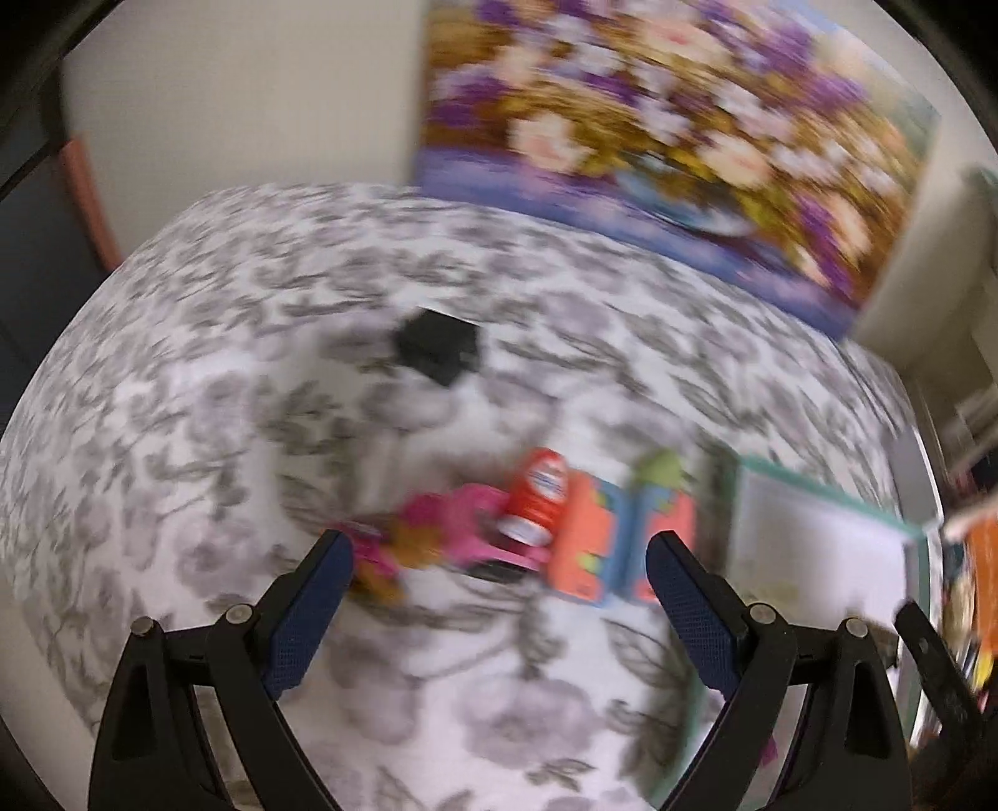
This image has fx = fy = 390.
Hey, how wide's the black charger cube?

6.2 cm

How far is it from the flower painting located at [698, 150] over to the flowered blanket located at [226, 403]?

49.5 cm

